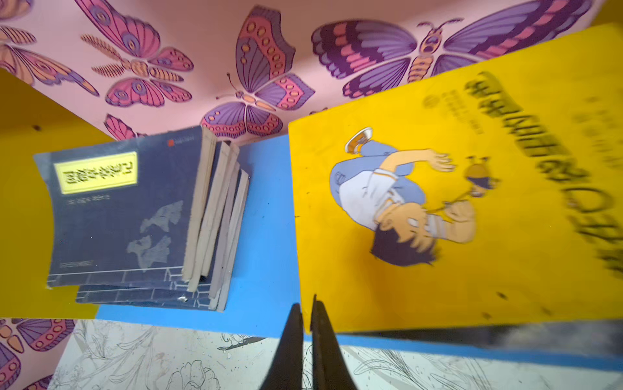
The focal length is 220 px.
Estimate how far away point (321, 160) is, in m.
0.164
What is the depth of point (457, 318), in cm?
11.2
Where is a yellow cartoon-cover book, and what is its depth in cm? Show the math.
Location: (438, 201)
Edge pixels: (455, 72), (471, 326)
Apparent size = √((471 − 455)² + (326 − 72)²) = 255 px
True size ≈ 14.7 cm
Depth = focal length × true size / apparent size = 220 × 14.7 / 255 = 12.7 cm
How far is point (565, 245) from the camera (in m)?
0.106
